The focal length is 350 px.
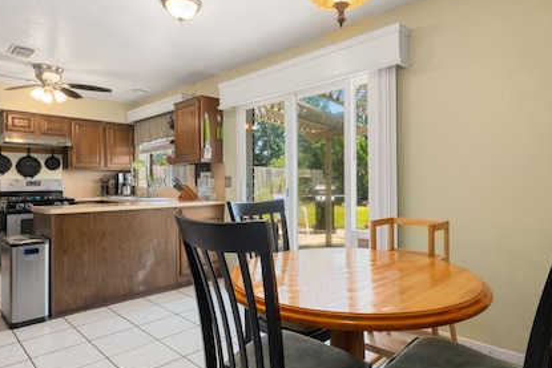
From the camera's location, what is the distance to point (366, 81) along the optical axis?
9.99 ft

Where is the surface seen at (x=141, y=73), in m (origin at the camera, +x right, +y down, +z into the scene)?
(-1.74, -1.43, 4.53)

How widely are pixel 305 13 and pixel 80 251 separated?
288 centimetres

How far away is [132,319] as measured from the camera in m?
2.99

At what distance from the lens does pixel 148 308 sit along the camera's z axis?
3.24m

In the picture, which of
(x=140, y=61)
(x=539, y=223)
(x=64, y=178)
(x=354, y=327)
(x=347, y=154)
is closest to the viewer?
(x=354, y=327)

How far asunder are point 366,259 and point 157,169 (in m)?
4.96

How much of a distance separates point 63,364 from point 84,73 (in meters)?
3.57

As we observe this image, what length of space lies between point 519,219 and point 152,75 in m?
4.29

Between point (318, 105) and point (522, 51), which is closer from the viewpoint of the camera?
point (522, 51)

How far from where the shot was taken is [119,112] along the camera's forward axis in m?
6.10

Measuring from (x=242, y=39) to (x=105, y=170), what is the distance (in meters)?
4.02

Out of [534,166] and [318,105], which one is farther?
[318,105]

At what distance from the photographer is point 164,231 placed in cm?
378

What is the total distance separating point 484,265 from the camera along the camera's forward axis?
7.79 ft

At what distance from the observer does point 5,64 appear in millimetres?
4119

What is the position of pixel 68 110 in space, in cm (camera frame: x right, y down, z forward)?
(-325, -115, 551)

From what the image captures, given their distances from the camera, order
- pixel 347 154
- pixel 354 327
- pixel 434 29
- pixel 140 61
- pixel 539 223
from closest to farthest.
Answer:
1. pixel 354 327
2. pixel 539 223
3. pixel 434 29
4. pixel 347 154
5. pixel 140 61

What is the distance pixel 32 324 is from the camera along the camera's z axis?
2.90 meters

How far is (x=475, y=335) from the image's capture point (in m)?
2.41

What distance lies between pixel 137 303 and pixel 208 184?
5.73 ft

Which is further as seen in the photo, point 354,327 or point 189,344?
point 189,344

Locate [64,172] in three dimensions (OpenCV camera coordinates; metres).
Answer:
(-3.49, -0.20, 5.80)
